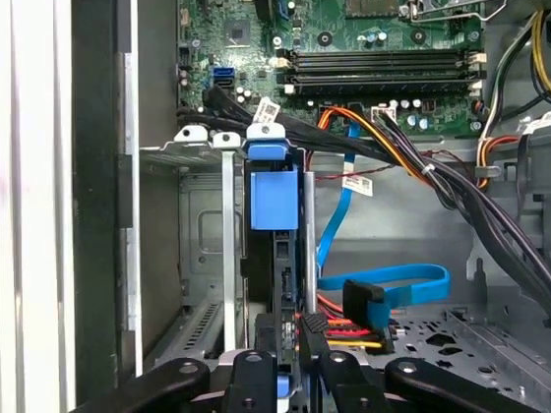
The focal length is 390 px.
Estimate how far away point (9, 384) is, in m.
0.347
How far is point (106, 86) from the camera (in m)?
0.165
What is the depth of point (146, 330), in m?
0.224
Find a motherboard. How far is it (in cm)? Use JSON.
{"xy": [299, 24], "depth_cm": 31.9}
